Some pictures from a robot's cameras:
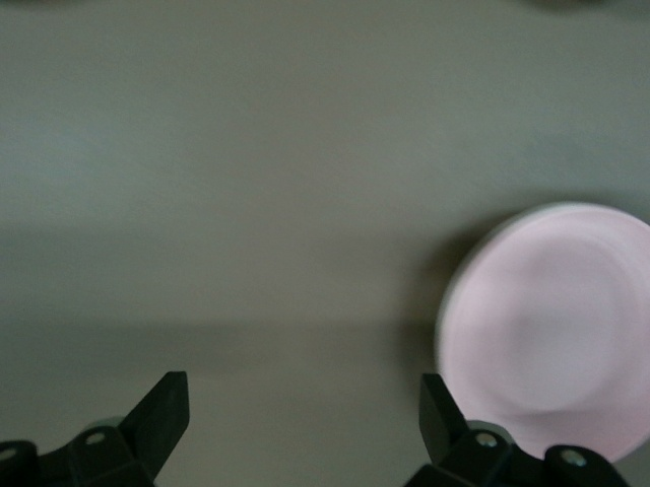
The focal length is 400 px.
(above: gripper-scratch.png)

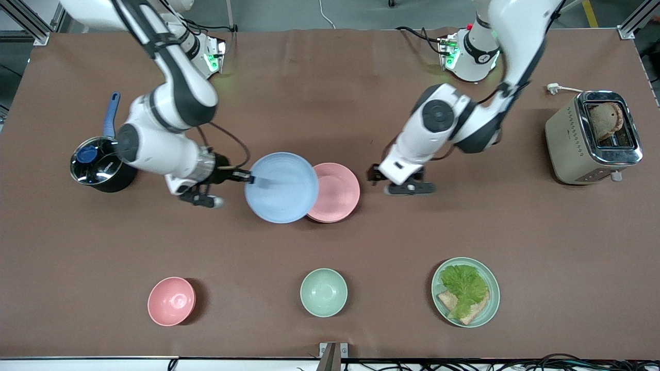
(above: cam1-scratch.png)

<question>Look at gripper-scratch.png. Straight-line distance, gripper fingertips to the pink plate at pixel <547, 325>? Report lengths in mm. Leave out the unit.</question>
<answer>218</answer>
